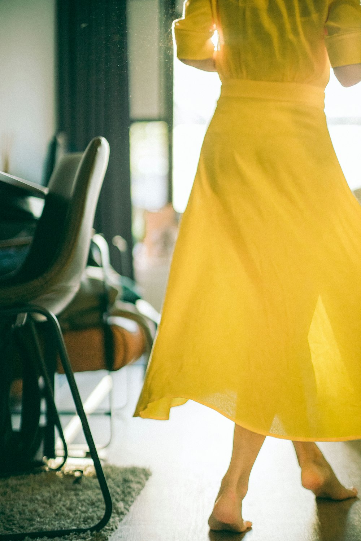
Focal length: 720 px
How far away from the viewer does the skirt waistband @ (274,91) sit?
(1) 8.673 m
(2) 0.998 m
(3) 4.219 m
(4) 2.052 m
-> (4) 2.052 m
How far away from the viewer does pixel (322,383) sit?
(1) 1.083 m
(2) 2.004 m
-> (2) 2.004 m
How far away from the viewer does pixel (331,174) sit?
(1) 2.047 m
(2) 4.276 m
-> (1) 2.047 m
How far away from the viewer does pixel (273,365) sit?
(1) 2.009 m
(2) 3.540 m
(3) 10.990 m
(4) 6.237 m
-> (1) 2.009 m
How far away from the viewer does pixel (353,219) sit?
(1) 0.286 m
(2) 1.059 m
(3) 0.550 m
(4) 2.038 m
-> (4) 2.038 m
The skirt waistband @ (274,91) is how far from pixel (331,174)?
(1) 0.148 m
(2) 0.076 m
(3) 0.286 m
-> (3) 0.286 m
